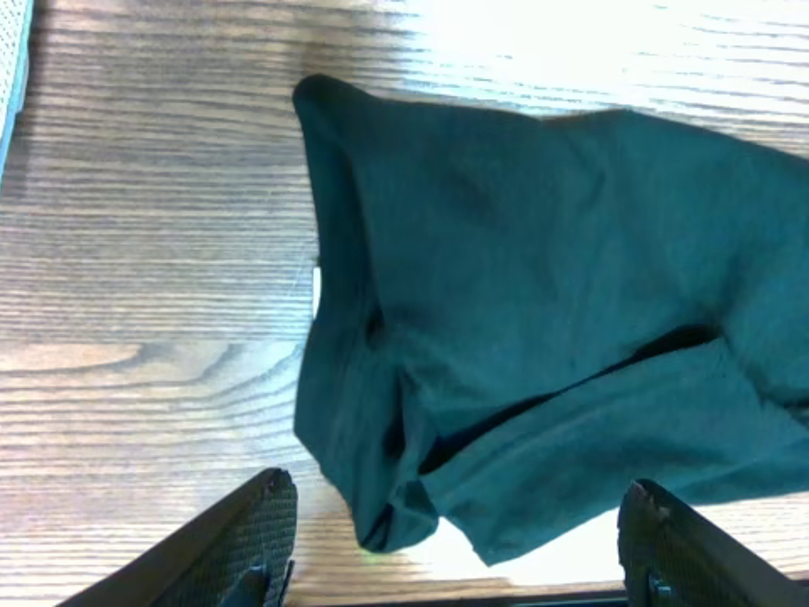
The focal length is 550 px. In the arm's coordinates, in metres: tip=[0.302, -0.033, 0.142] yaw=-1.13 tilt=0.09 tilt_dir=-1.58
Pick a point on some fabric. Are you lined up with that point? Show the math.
Fabric: pixel (637, 300)
Spot straight below the gripper: (431, 217)
Error right in the picture: about 0.094 m
Error up in the picture: about -0.042 m
Picture right, in the arm's axes = (cos(yaw), sin(yaw)) = (cos(-1.13), sin(-1.13)) = (0.427, -0.904)
Picture up, in the arm's axes = (-sin(yaw), cos(yaw)) = (0.904, 0.427)
Move = error right * picture right + error up * picture up = 0.094 * (0.427, -0.904) + (-0.042) * (0.904, 0.427) = (0.002, -0.103) m
Target = tip + move = (0.302, -0.033) + (0.002, -0.103) = (0.304, -0.136) m
Distance to move = sqrt(0.002^2 + (-0.103)^2) = 0.103 m
Lined up (within 0.02 m)? 0.103 >= 0.02, so no
